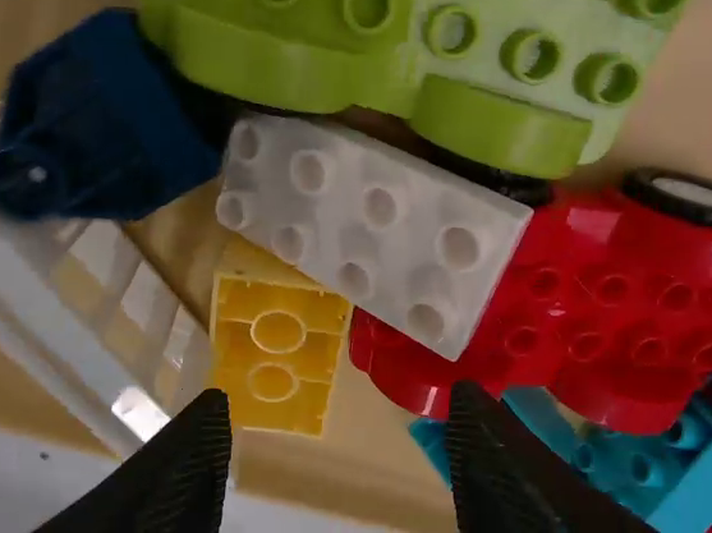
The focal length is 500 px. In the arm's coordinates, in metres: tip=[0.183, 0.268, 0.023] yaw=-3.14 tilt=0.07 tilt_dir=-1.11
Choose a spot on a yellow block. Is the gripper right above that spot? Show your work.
Yellow block: pixel (276, 355)
Spot straight below the gripper: (342, 331)
Error right in the picture ~ -0.016 m
Error up in the picture ~ -0.009 m
Picture right, in the arm's axes = (cos(yaw), sin(yaw)) = (cos(-3.14), sin(-3.14)) = (-1.000, -0.002)
Picture up, in the arm's axes = (-sin(yaw), cos(yaw)) = (0.002, -1.000)
Move = error right * picture right + error up * picture up = -0.016 * (-1.000, -0.002) + (-0.009) * (0.002, -1.000) = (0.016, 0.009) m
Target = tip + move = (0.183, 0.268) + (0.016, 0.009) = (0.199, 0.277) m
Distance to move = sqrt(0.016**2 + 0.009**2) = 0.018 m
Lined up (within 0.02 m)? 0.018 < 0.02, so yes
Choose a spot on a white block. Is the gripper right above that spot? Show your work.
White block: pixel (364, 220)
Spot straight below the gripper: (342, 331)
Error right in the picture ~ 0.005 m
Error up in the picture ~ 0.031 m
Picture right, in the arm's axes = (cos(yaw), sin(yaw)) = (cos(-3.14), sin(-3.14)) = (-1.000, -0.002)
Picture up, in the arm's axes = (-sin(yaw), cos(yaw)) = (0.002, -1.000)
Move = error right * picture right + error up * picture up = 0.005 * (-1.000, -0.002) + 0.031 * (0.002, -1.000) = (-0.005, -0.031) m
Target = tip + move = (0.183, 0.268) + (-0.005, -0.031) = (0.178, 0.237) m
Distance to move = sqrt((-0.005)**2 + (-0.031)**2) = 0.031 m
Lined up (within 0.02 m)? 0.031 >= 0.02, so no
